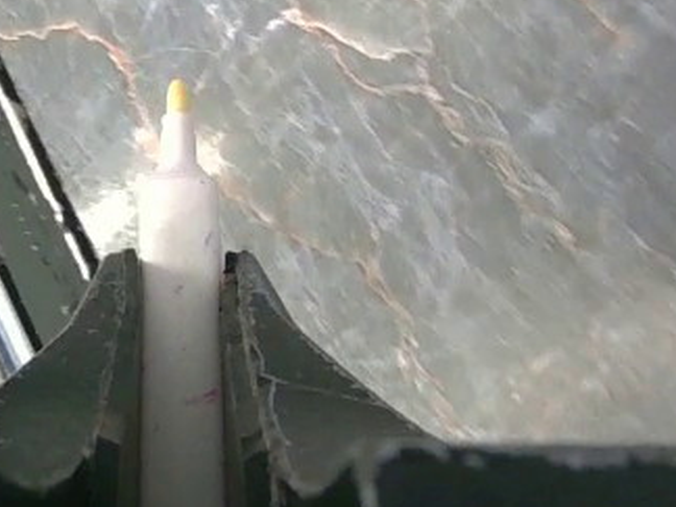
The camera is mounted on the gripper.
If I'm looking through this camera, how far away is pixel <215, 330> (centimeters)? 12.6 centimeters.
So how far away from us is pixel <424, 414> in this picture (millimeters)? 239 millimeters.
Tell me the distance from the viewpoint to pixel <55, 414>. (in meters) 0.081 meters.
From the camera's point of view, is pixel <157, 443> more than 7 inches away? No.
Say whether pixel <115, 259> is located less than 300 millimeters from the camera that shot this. Yes.
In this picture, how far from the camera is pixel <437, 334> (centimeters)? 23.1 centimeters.
